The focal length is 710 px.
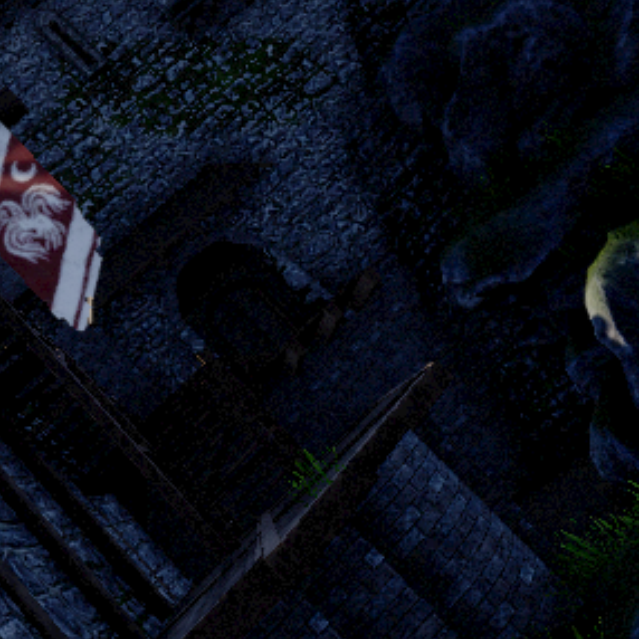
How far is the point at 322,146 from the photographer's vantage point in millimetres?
20164

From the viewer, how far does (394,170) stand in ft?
64.3

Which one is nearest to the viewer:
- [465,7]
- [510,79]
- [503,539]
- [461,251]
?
[503,539]

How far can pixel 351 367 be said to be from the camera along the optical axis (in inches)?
736

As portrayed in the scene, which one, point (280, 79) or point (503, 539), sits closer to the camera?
point (503, 539)

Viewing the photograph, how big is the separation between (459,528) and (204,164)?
45.0 feet

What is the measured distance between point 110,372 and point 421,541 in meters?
11.6

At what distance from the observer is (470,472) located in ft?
34.7

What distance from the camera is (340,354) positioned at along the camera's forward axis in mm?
18764

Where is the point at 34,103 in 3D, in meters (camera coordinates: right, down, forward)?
(-8.22, -6.21, 19.74)

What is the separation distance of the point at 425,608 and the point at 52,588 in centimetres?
452

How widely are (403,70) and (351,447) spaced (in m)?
11.0

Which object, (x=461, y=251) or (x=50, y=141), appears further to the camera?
(x=50, y=141)

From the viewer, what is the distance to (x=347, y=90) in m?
20.6

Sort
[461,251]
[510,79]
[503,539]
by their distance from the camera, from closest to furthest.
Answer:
1. [503,539]
2. [461,251]
3. [510,79]

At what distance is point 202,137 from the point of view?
19924 mm

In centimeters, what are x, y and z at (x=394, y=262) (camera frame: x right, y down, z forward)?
(194, -155, 1958)

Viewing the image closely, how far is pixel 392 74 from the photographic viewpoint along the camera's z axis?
60.5ft

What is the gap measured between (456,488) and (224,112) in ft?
46.3

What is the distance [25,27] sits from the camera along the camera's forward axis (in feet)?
66.4

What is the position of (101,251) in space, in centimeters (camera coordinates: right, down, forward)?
(-597, -187, 1894)

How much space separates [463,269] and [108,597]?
9.86 m
